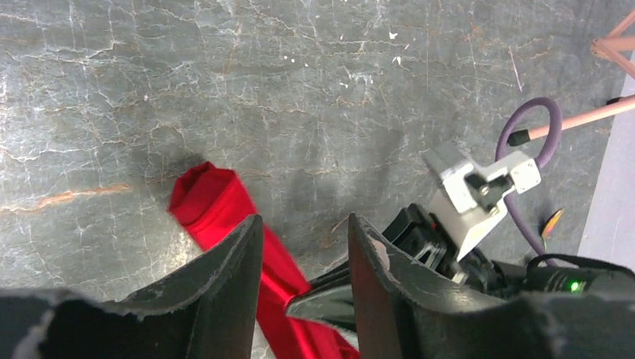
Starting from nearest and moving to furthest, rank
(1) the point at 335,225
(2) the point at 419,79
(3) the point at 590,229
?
(1) the point at 335,225 → (2) the point at 419,79 → (3) the point at 590,229

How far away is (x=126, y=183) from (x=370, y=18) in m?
0.256

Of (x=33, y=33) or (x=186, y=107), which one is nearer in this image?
(x=33, y=33)

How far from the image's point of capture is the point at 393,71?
1.228ft

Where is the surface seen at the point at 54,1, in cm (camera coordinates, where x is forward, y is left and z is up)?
(21.4, 15.7, 10.7)

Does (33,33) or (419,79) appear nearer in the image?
(33,33)

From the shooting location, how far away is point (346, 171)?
1.194 feet

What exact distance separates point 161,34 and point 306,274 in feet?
0.793

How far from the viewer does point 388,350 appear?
74mm

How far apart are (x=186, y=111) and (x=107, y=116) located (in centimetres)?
5.2

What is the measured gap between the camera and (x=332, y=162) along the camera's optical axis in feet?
1.155

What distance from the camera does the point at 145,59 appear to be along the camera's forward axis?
0.809ft

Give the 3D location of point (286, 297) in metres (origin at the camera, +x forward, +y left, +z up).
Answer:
(0.284, 0.024, -0.090)

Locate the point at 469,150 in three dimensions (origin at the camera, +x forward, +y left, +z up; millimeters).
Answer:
(471, -192, 36)

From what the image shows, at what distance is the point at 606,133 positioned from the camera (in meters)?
0.705

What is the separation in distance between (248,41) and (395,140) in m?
0.187

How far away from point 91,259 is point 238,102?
0.154 metres

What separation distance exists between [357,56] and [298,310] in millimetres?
231

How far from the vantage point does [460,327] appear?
45 millimetres

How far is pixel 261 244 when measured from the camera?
137mm

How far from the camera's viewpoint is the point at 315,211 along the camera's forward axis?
0.351 meters

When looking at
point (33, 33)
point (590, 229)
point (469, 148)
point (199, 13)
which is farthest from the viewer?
point (590, 229)

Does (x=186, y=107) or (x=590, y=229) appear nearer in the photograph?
(x=186, y=107)
